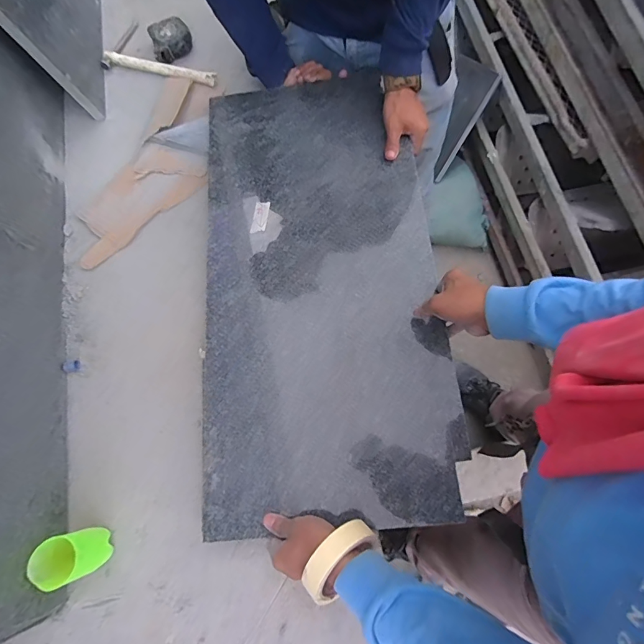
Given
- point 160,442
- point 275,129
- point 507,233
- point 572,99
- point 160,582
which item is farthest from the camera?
point 507,233

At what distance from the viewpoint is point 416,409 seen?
1.803 feet

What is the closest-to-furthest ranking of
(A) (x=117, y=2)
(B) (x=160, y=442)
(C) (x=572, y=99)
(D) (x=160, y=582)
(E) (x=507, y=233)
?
(D) (x=160, y=582), (B) (x=160, y=442), (A) (x=117, y=2), (C) (x=572, y=99), (E) (x=507, y=233)

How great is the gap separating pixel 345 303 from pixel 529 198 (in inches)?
40.26

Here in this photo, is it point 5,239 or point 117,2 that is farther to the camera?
point 117,2

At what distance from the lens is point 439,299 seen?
51.9 centimetres

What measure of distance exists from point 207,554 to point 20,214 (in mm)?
565

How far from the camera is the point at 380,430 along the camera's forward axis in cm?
54.9

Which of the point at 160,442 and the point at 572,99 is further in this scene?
the point at 572,99

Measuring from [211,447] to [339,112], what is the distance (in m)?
0.612

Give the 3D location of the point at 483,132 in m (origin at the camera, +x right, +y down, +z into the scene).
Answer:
(0.561, -0.661, 1.404)

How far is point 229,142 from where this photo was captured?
29.06 inches

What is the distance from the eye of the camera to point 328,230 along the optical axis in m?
0.661

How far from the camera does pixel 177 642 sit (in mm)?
529

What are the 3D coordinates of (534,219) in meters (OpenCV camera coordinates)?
(0.662, -0.318, 1.254)

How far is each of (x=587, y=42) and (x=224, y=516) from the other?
1328 mm

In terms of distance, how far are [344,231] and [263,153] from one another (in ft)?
0.723

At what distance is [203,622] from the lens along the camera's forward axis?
53.3cm

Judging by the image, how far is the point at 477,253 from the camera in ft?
4.932

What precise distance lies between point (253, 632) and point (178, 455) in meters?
0.261

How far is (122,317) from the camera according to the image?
69.1 centimetres

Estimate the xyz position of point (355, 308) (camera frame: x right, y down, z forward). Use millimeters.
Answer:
(50, -20, 611)

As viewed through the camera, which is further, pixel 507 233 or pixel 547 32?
pixel 507 233
